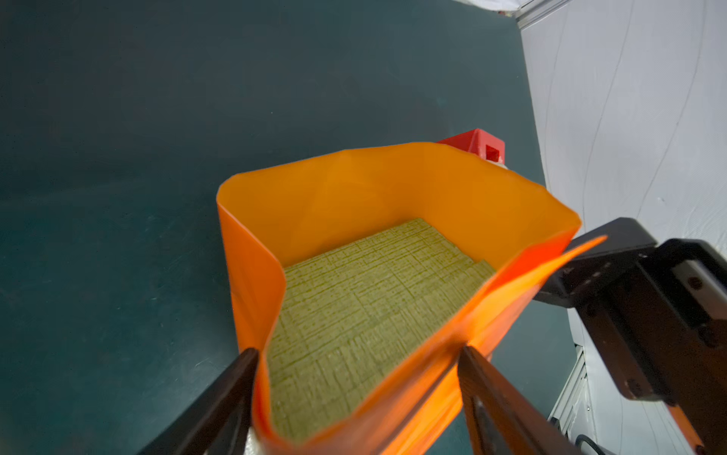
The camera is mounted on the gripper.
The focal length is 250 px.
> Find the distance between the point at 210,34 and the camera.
18.4 centimetres
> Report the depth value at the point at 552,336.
53.7 centimetres
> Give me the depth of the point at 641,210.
46.6 centimetres
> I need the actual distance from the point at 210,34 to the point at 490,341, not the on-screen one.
25.4 centimetres
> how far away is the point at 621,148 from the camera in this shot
46.6 centimetres
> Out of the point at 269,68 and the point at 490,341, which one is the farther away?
the point at 269,68
